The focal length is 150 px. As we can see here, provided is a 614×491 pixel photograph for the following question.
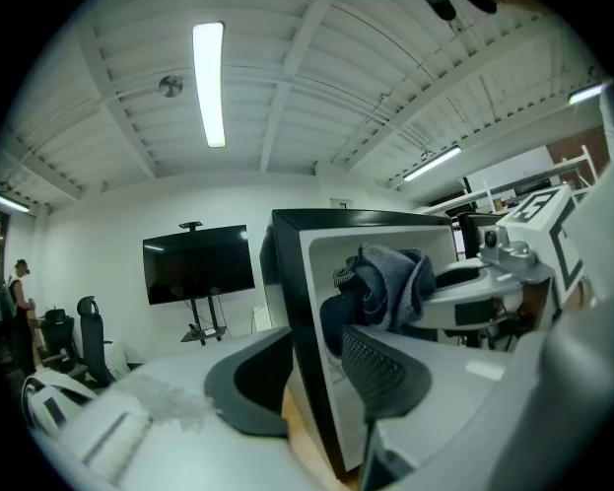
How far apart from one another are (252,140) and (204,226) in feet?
4.353

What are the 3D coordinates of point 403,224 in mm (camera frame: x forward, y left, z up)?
(189, -138, 32)

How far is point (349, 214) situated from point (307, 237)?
0.056 meters

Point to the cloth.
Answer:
(385, 285)

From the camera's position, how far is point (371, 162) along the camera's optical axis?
249.5cm

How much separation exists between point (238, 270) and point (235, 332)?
86.3cm

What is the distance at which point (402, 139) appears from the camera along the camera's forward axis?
1862mm

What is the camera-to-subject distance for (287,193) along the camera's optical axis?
2.325 meters

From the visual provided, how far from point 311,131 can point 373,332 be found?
7.714 feet

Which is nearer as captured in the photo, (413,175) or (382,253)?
(382,253)

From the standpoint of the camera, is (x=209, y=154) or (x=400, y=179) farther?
(x=400, y=179)

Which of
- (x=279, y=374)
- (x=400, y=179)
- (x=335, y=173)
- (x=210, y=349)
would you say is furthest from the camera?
(x=400, y=179)

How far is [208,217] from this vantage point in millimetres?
1862

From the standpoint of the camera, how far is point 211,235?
1487mm

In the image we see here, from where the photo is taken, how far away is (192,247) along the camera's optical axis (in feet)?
4.601

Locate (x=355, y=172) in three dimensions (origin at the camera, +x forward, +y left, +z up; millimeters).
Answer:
(2768, -960, 1499)

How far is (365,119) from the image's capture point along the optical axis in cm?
159.5

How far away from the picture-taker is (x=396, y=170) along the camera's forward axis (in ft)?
9.125
